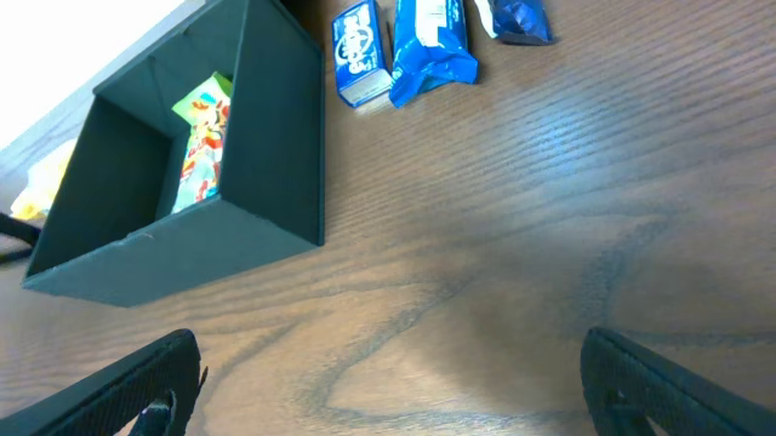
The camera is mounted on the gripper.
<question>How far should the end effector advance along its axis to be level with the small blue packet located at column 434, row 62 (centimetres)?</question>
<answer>17.0</answer>
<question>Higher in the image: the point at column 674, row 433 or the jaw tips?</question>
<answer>the jaw tips</answer>
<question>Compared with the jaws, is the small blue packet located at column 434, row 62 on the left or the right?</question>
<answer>right</answer>
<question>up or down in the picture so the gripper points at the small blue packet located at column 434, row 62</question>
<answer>up</answer>
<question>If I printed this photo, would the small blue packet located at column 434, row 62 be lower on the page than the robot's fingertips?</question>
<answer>no</answer>
